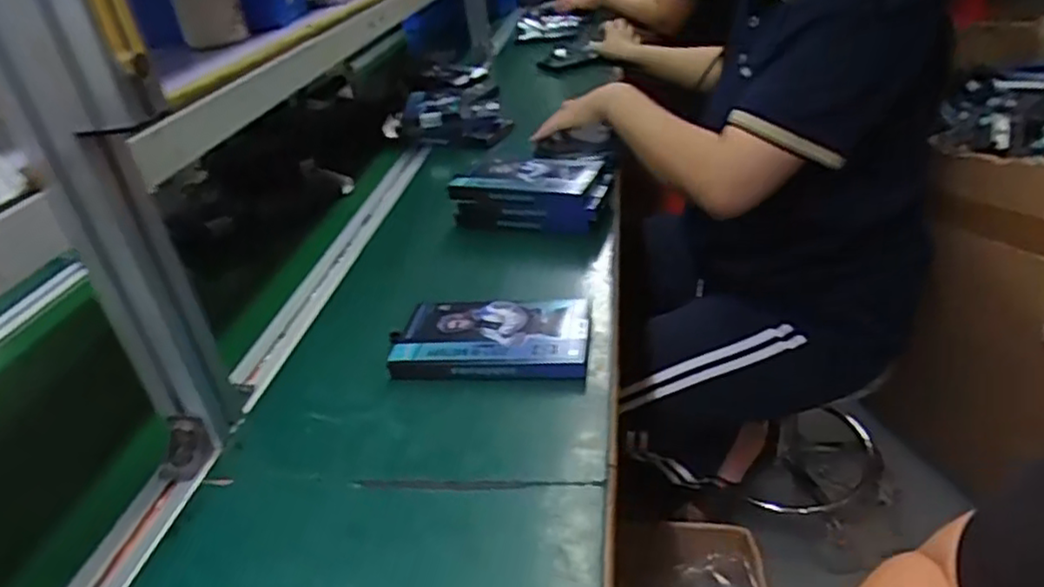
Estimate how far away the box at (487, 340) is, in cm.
59.6
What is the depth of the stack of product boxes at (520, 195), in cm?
81.1
